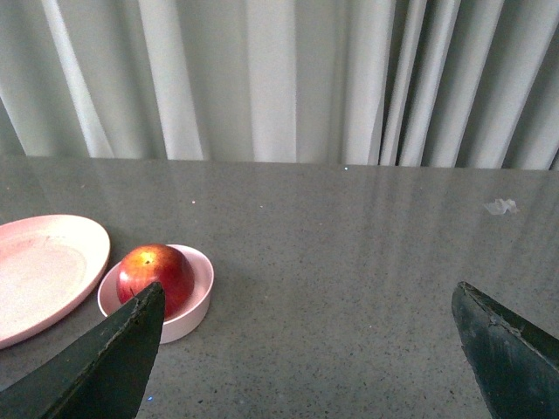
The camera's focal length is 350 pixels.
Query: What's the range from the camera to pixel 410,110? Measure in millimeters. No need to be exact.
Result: 642 mm
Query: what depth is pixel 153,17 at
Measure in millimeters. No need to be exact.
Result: 582 mm
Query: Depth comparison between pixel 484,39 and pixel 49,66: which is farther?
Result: Pixel 49,66
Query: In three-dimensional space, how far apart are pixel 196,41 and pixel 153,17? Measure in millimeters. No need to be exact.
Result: 79 mm
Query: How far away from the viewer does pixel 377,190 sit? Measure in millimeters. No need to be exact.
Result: 627 mm
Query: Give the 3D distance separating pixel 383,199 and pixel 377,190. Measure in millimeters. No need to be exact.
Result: 30 mm
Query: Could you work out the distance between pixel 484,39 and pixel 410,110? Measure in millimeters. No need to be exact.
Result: 151 mm
